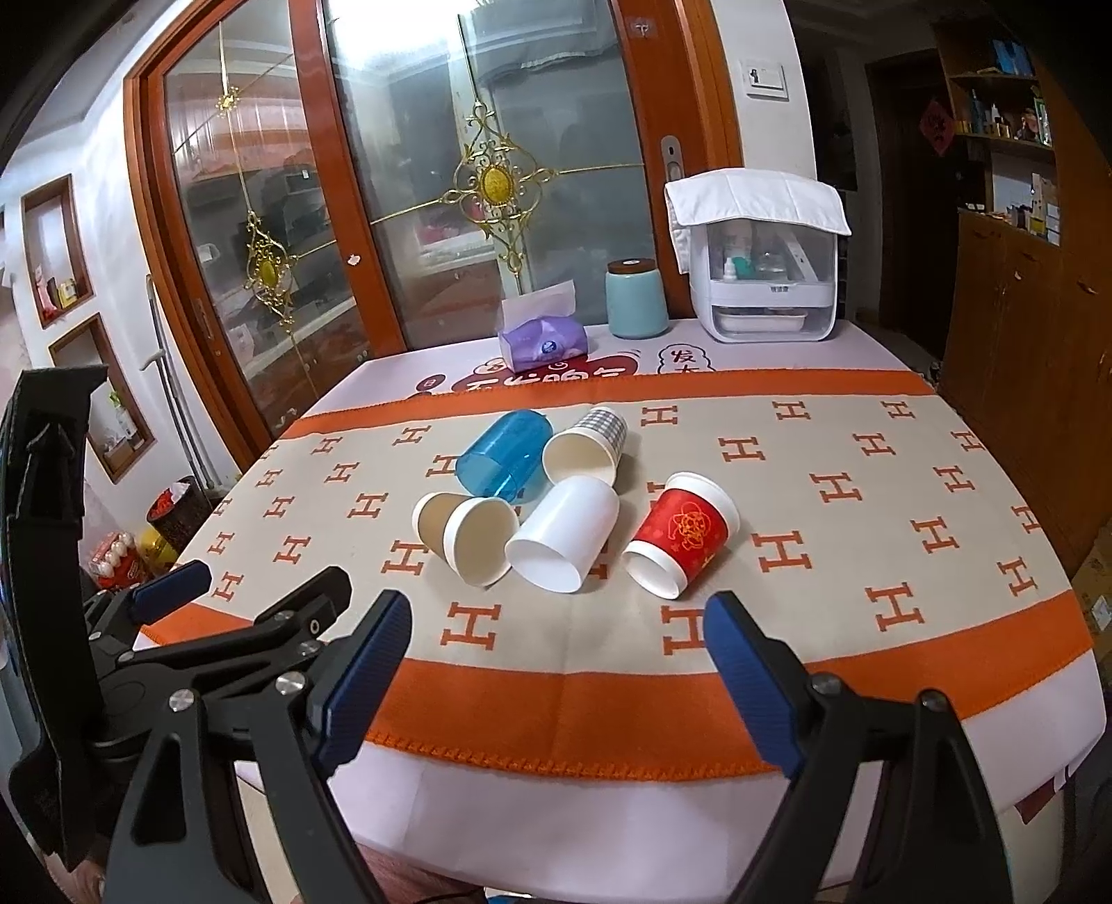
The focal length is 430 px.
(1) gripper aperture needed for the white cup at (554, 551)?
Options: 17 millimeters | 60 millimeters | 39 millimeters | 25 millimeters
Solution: 60 millimeters
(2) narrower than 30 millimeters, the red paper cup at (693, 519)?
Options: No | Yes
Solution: No
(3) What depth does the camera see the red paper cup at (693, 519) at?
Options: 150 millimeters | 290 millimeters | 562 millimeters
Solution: 290 millimeters
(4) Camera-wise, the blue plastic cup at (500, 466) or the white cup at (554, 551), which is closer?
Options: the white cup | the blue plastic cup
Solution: the white cup
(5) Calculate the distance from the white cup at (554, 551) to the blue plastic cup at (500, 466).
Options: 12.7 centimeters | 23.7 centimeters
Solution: 12.7 centimeters
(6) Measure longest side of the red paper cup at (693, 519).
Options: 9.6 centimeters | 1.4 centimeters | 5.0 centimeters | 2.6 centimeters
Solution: 9.6 centimeters
